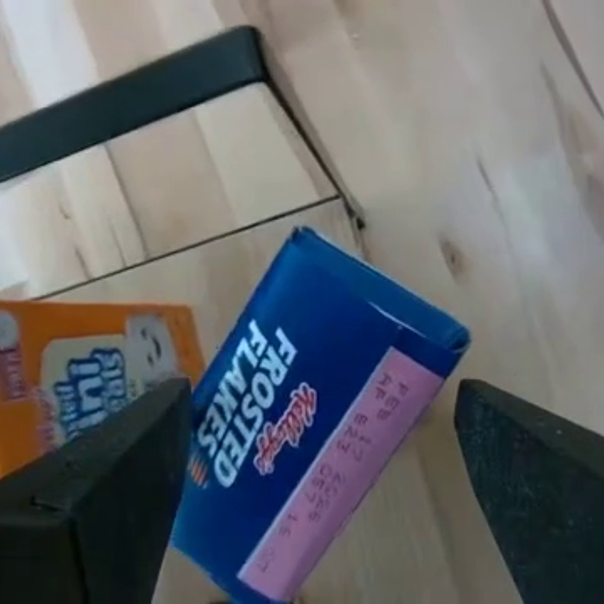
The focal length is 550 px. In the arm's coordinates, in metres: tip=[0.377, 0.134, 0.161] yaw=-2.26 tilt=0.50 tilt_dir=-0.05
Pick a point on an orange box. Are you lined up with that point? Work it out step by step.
Orange box: at (0, 374)
Where the gripper would land: (326, 401)
Gap right in the picture ≈ -0.081 m
Gap up in the picture ≈ 0.003 m
Picture right, in the arm's axes = (cos(yaw), sin(yaw)) = (cos(-2.26), sin(-2.26)) = (-0.636, -0.772)
Picture up, in the arm's axes = (-sin(yaw), cos(yaw)) = (0.772, -0.636)
Move = gap right · picture right + gap up · picture up = -0.081 · (-0.636, -0.772) + 0.003 · (0.772, -0.636) = (0.054, 0.061) m
New position = tip + move = (0.377, 0.134) + (0.054, 0.061) = (0.431, 0.195) m
Distance to move = √(0.054² + 0.061²) = 0.081 m
Lined up (within 0.02 m)? 0.081 ≥ 0.02, so no
